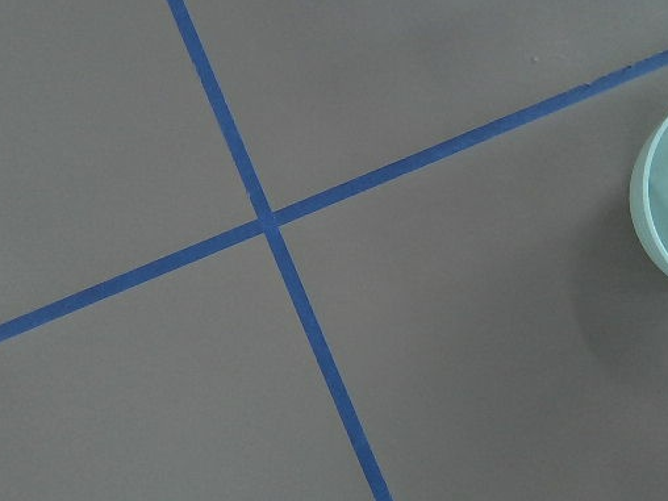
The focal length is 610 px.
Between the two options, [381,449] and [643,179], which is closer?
[643,179]

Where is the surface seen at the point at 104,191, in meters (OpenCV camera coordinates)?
(-0.146, -0.038, 0.391)

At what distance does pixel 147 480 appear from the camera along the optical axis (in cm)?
38.4

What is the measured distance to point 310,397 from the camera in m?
0.391

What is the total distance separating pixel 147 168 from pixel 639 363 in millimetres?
345

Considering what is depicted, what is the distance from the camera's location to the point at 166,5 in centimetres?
39.8

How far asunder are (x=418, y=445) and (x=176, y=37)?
1.004 feet

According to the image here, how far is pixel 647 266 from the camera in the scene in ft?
1.326

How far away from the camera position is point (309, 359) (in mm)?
392

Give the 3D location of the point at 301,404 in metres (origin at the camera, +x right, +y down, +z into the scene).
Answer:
(-0.020, 0.097, 0.390)

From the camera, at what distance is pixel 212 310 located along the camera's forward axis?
0.390 meters

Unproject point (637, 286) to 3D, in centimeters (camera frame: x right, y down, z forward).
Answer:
(20.2, 2.4, 40.3)

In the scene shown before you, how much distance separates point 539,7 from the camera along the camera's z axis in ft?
1.343

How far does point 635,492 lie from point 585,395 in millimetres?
70

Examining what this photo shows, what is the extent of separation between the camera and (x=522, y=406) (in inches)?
15.60

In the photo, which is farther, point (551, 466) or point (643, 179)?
point (551, 466)

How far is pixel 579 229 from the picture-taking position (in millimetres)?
404

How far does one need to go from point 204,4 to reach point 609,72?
0.276 m

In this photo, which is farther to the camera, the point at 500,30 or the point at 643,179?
the point at 500,30

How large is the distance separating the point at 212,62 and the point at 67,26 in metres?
0.095

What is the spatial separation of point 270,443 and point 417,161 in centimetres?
20.4
